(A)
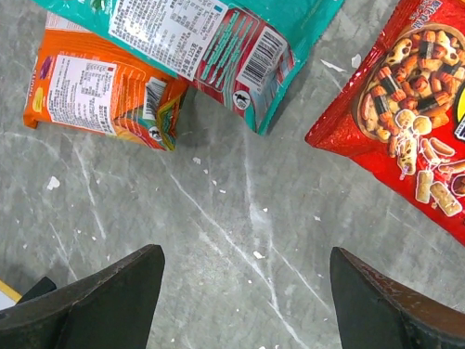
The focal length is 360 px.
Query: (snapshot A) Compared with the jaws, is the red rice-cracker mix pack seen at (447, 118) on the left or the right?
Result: Right.
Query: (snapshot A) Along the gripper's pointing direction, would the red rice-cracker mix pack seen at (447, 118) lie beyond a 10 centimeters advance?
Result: No.
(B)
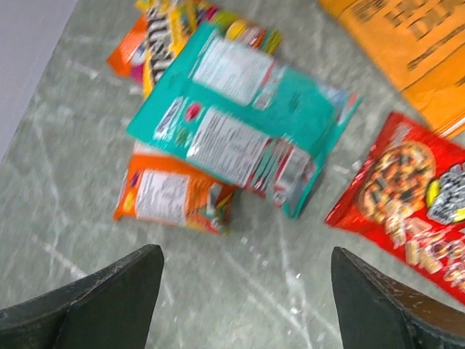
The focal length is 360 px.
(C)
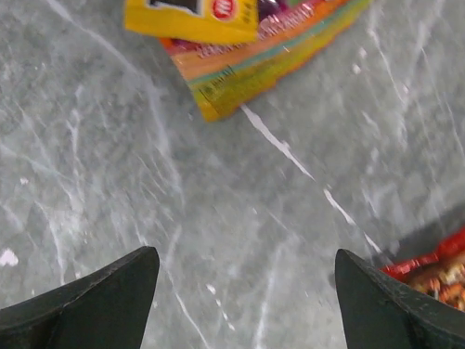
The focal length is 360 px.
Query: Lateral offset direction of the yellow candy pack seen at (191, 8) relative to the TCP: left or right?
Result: Left.
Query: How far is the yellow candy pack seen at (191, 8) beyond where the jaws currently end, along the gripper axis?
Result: About 10.9 centimeters.
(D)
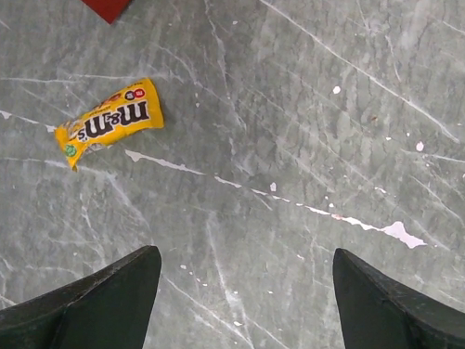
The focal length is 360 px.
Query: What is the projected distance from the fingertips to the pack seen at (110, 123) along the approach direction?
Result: About 23.3 centimeters.
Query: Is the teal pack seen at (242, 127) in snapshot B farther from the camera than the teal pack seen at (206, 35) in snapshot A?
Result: Yes.
